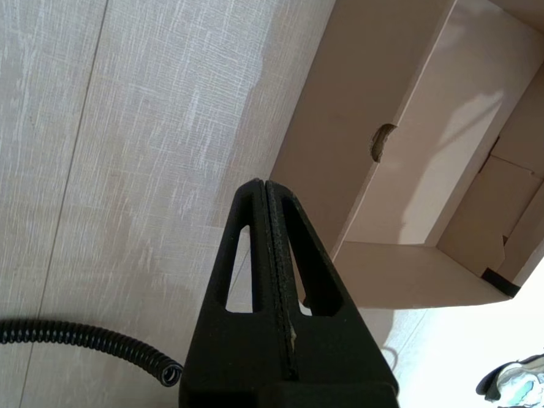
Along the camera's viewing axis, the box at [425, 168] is 19.0 in out.
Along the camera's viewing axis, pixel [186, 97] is 12.3 in out.
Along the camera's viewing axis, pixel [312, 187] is 13.1 in out.
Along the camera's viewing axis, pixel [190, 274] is 15.6 in out.
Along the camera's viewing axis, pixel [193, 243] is 14.9 in out.
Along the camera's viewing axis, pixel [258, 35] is 12.5 in out.
